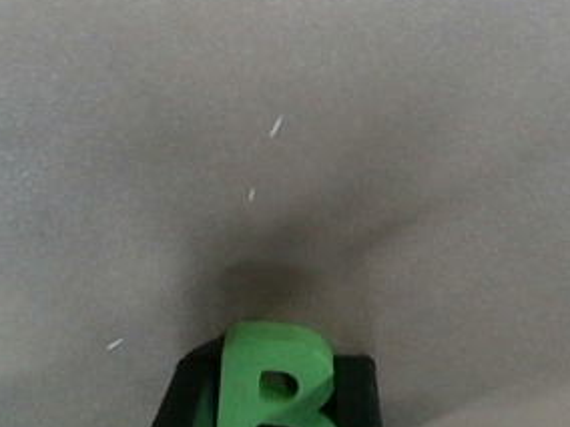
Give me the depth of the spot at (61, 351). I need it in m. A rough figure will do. 0.17 m.
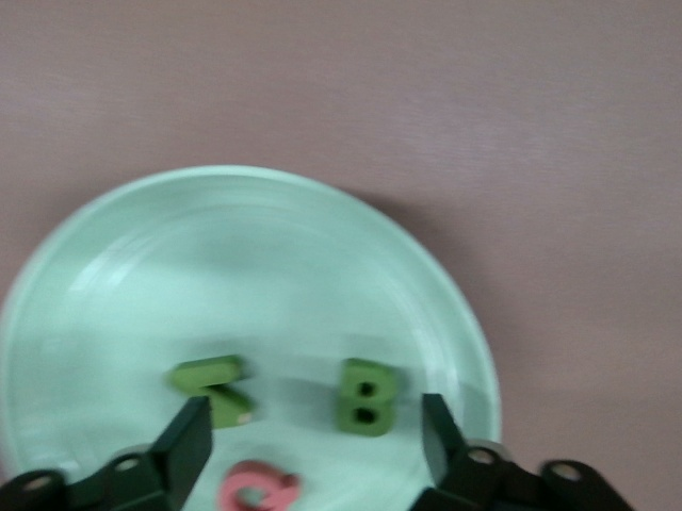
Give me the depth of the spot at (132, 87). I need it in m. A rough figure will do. 0.16 m.
